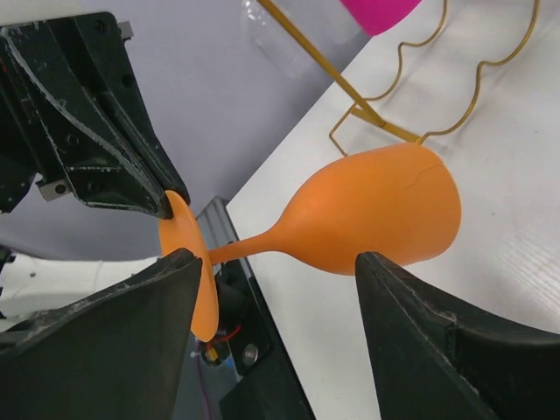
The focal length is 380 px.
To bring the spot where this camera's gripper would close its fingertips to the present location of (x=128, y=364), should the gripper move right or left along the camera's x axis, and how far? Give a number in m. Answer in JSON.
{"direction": "left", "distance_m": 0.032}

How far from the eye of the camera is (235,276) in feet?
2.108

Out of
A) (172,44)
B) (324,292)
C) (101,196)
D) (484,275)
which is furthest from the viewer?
(172,44)

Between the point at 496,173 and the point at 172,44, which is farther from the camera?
the point at 172,44

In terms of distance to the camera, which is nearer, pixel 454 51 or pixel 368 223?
pixel 368 223

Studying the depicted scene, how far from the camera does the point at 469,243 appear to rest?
403 millimetres

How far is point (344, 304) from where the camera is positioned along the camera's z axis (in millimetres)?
480

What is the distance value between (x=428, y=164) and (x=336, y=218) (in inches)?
3.02

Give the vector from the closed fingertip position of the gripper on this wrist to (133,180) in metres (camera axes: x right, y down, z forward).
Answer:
(-0.076, -0.033, 0.049)

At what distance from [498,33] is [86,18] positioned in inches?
19.83

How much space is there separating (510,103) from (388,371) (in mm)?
444

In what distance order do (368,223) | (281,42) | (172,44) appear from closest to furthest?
(368,223)
(281,42)
(172,44)

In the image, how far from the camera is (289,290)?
557 millimetres

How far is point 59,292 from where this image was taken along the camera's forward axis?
459 mm

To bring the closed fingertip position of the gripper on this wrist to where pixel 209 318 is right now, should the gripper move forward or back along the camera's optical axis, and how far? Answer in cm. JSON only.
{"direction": "forward", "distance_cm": 2.2}

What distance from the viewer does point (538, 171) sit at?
1.258 feet

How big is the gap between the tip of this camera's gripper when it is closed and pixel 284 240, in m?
0.049

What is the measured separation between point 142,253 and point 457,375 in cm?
86.4

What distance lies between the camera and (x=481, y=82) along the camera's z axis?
477 mm

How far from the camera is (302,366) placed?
484 millimetres

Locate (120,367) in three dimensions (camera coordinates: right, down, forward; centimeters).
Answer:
(-3.3, 3.2, 7.7)

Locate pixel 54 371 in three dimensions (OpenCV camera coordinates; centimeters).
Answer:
(-3.4, 2.4, 5.6)

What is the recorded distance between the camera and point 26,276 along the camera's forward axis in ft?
1.504

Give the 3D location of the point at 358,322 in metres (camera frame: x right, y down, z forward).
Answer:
(0.095, 0.136, 0.456)

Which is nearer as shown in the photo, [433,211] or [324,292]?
[433,211]

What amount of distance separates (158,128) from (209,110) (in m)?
0.100

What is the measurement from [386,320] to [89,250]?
2.708 feet
